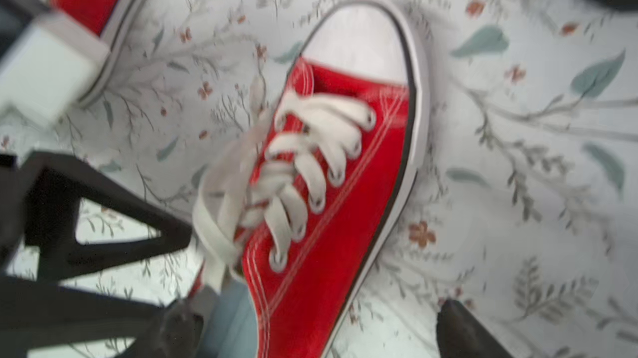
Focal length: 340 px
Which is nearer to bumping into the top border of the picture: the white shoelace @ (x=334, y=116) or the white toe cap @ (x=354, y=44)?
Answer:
The white toe cap
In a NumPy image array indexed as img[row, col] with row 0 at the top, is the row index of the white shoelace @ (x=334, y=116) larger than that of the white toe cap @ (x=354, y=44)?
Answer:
Yes
